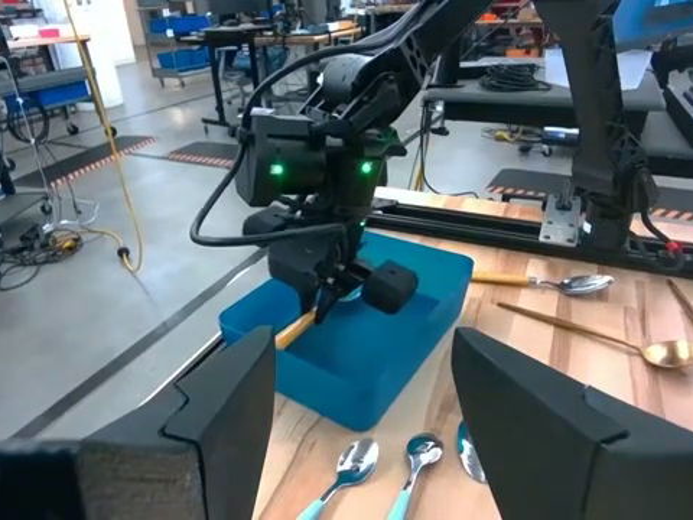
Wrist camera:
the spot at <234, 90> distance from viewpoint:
503 cm
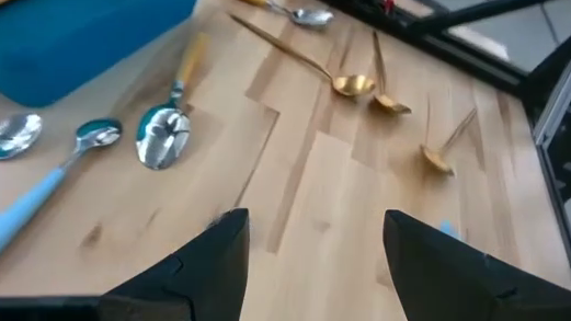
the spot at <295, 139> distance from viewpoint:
37 cm
